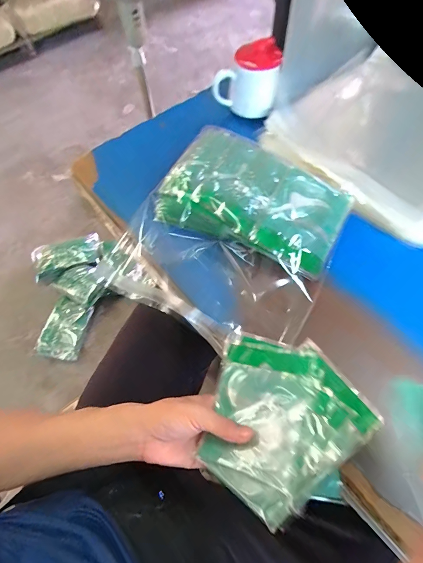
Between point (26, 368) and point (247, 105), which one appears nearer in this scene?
point (247, 105)

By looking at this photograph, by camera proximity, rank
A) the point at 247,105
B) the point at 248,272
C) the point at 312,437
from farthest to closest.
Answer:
the point at 247,105 > the point at 248,272 > the point at 312,437

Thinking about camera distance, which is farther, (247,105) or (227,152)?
(247,105)

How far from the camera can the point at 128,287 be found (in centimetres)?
43.9

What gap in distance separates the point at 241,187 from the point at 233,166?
0.038 meters

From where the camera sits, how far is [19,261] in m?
1.412

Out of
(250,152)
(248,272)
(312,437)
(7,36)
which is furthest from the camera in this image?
(7,36)

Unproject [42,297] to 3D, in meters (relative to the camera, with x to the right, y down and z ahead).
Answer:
(-0.695, 0.066, 1.279)

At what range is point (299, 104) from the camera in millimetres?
557

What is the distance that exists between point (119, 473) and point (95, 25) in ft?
6.641

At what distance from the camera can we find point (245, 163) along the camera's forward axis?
456mm

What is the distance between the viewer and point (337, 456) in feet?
0.982

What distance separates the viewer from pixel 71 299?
3.946 feet

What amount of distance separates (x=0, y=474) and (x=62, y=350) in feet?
2.814

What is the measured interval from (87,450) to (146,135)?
49.6 centimetres

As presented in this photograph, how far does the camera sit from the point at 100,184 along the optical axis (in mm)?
533

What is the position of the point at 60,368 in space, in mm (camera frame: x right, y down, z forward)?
(-545, 316, 1127)

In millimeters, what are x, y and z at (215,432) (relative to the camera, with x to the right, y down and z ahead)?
(4, 159, 327)

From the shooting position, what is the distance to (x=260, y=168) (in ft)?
1.474

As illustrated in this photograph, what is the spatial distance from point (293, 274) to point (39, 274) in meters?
1.164

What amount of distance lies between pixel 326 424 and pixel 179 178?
0.364m

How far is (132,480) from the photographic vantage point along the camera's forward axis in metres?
0.450
